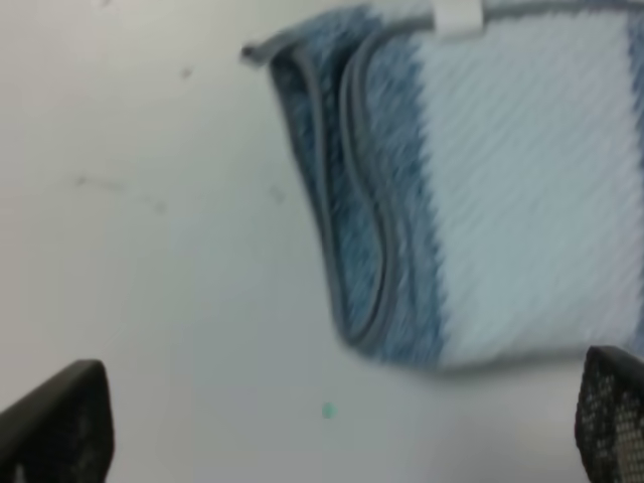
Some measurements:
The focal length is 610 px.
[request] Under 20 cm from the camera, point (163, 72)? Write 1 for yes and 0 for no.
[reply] 0
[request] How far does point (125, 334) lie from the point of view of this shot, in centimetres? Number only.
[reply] 36.5
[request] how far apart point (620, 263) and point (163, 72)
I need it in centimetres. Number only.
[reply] 25.0
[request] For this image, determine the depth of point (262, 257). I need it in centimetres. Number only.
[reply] 35.2
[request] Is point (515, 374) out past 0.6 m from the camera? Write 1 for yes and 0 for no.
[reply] 0
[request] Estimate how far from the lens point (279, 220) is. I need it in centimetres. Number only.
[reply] 34.8
